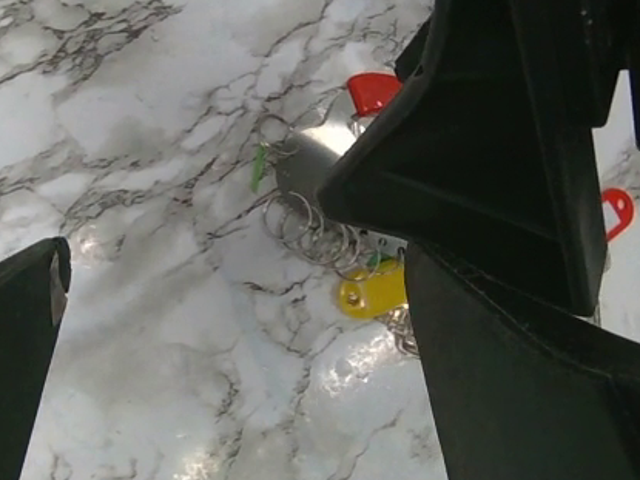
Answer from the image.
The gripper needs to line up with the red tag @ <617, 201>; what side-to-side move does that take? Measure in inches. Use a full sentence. Laterally, the red tag @ <617, 201> lies away from the gripper tips by 7.7 in right.
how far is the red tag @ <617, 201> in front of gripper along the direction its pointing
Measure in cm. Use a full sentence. The approach-axis offset between the TCP and the red tag @ <617, 201> is 11.1 cm.
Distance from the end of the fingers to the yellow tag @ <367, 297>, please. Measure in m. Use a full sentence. From the fingertips, the distance to the yellow tag @ <367, 297> comes to 0.149 m.
